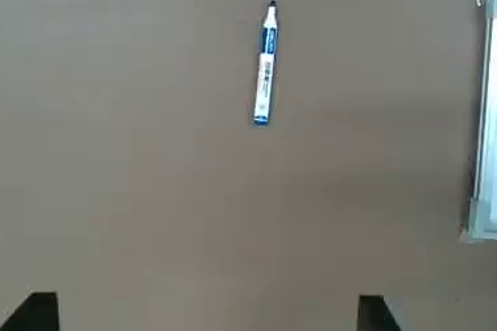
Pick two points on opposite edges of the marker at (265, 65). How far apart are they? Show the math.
Actual size ≈ 13.7 cm
Endpoints: (260, 124), (272, 1)
Apparent size = sqrt((272 - 260)^2 + (124 - 1)^2) = 124 px
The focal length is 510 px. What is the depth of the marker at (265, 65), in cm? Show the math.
Depth = focal length * actual size / apparent size = 510 * 13.7 / 124 = 56.3 cm
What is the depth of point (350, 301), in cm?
61.5
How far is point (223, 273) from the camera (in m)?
0.614
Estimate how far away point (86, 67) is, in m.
0.583
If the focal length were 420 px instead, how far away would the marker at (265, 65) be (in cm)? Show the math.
Depth = focal length * actual size / apparent size = 420 * 13.7 / 124 = 46.4 cm
